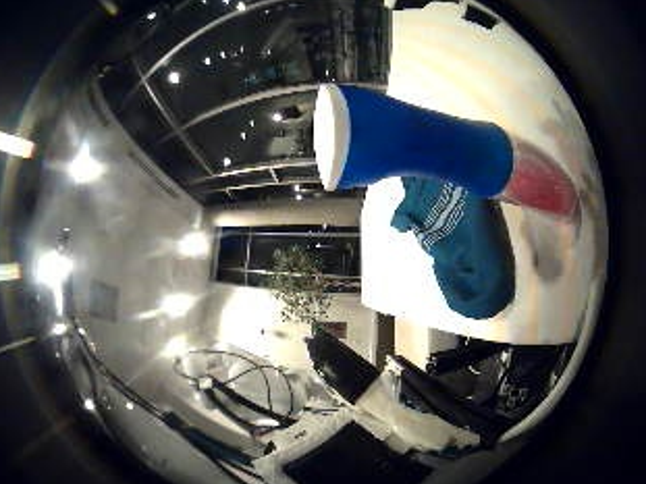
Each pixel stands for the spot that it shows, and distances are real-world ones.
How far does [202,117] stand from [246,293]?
327.4 cm

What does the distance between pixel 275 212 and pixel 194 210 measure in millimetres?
2046

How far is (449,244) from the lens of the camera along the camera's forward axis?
0.233 meters

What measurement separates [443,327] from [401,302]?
0.250 metres

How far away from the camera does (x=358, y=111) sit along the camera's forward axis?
1.73 inches

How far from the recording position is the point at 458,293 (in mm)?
196

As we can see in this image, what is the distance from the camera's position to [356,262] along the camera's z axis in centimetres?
314.7

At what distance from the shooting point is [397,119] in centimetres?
4.6

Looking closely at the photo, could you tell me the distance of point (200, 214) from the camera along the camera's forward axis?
3.127 m

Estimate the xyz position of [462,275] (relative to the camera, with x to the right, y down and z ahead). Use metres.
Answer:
(0.225, 0.055, 0.199)

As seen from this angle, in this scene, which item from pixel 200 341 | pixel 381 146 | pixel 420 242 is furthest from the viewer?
pixel 200 341

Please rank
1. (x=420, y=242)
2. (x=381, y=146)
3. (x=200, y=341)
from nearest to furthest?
1. (x=381, y=146)
2. (x=420, y=242)
3. (x=200, y=341)

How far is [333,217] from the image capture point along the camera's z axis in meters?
2.792

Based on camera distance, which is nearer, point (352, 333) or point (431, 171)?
point (431, 171)

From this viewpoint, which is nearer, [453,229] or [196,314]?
[453,229]

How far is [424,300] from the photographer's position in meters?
0.368

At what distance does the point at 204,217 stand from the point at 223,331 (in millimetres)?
2436

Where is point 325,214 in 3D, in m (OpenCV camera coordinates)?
(0.038, -0.484, 2.807)

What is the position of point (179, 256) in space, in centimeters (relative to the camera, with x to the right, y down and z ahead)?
(-280.4, 29.6, 239.5)

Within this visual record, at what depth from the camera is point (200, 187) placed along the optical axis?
2.998 metres

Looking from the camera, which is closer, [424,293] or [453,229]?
[453,229]

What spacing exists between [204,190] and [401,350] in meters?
4.403

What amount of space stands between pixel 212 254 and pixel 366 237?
3723 millimetres
